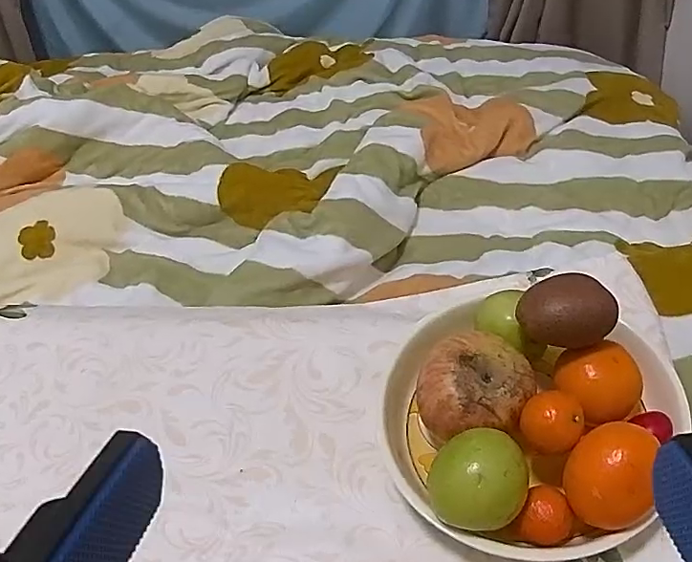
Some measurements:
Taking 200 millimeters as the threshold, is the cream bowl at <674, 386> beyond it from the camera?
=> yes
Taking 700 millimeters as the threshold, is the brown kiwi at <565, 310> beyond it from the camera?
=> no
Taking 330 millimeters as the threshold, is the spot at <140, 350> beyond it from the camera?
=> yes
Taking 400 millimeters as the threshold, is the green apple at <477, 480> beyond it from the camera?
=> no
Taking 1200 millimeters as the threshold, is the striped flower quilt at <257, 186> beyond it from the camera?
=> no
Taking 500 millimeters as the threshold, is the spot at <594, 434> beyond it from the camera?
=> no
